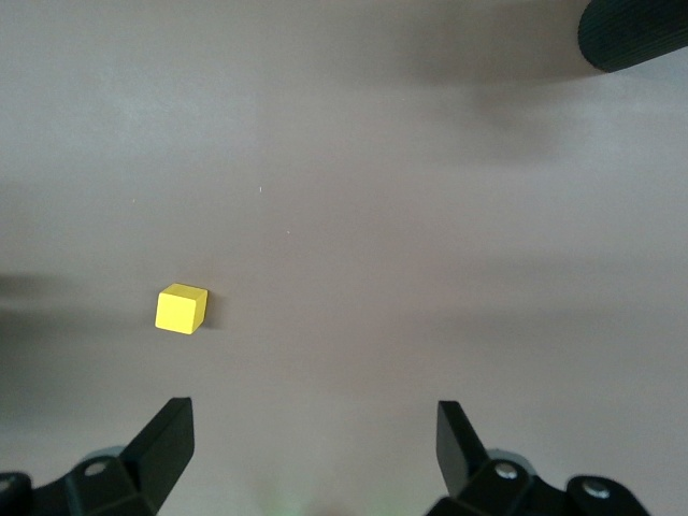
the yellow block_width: 6.1 centimetres.
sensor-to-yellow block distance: 54.0 centimetres.
